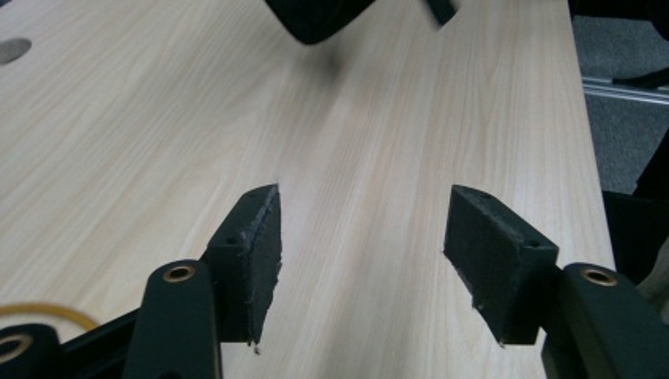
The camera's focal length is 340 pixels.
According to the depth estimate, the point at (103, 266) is eight inches from the camera.
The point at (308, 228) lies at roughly eight inches from the camera.
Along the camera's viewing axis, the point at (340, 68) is eleven inches out.
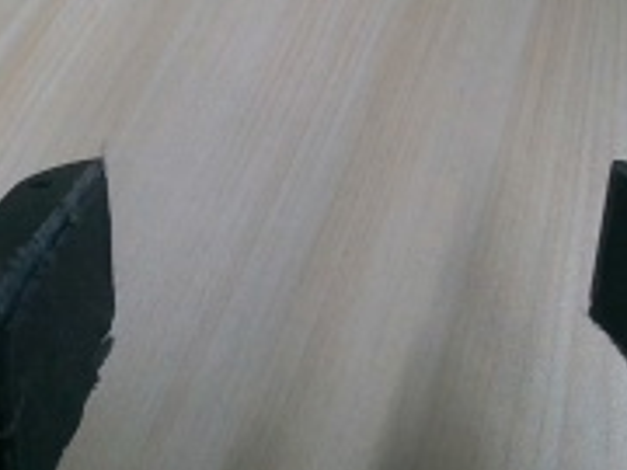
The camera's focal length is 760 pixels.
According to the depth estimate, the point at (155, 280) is six inches from the camera.
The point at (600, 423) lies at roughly five inches from the camera.
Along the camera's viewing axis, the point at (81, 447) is five inches out.
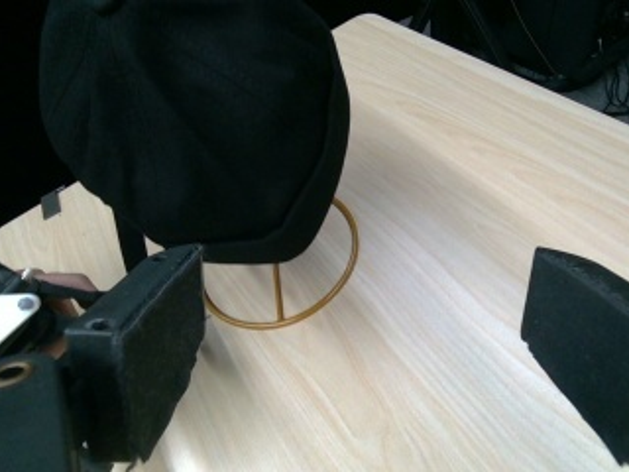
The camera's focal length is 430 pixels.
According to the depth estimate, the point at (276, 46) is eight inches from the camera.
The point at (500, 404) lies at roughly eleven inches from the camera.
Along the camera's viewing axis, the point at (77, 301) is eleven inches out.
